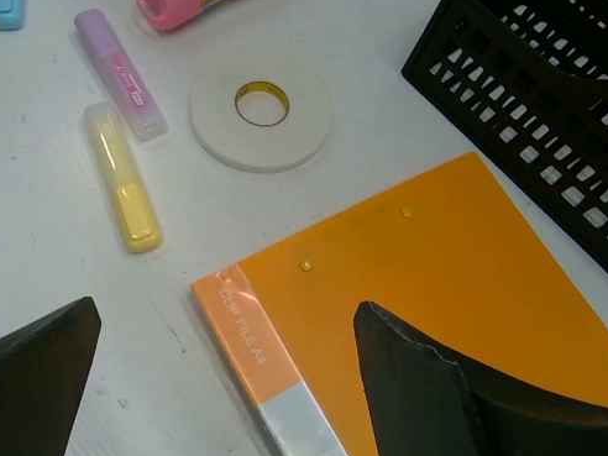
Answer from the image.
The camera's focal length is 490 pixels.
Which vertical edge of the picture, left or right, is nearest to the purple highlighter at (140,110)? left
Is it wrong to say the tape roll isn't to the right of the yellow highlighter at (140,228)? yes
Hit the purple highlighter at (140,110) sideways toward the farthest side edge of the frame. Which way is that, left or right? right
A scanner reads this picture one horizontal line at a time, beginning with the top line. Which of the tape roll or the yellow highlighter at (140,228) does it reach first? the tape roll
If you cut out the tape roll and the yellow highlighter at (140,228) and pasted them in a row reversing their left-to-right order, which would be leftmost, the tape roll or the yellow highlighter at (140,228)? the tape roll
